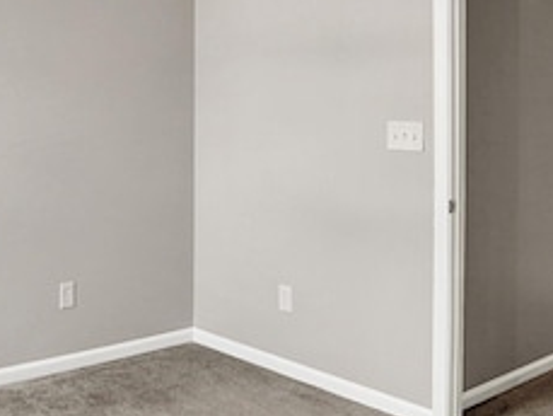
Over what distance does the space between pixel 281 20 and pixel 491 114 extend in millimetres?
1051

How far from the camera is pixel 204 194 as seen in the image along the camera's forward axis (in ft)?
15.3

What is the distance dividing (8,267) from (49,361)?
0.54m

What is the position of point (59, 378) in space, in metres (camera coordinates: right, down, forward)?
(-1.06, 0.83, 4.08)

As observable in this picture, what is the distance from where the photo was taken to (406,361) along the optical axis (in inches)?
153

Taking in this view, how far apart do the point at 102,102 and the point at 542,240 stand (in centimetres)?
227

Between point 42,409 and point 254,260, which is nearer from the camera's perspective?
point 42,409

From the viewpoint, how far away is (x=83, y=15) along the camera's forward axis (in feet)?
13.3

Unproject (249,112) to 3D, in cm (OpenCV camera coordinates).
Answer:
(-15, -49, 437)

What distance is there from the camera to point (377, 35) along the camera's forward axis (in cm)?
382

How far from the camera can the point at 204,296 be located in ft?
15.6

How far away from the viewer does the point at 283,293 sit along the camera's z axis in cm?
434

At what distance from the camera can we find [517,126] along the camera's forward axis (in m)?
4.33

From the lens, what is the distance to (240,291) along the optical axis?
14.9 feet

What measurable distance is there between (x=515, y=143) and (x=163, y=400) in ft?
6.72

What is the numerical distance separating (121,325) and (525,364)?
1959 mm

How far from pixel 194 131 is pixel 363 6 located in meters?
1.26

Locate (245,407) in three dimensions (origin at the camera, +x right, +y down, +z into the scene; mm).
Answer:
(-162, 867, 3877)

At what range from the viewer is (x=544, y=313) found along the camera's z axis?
15.2 feet
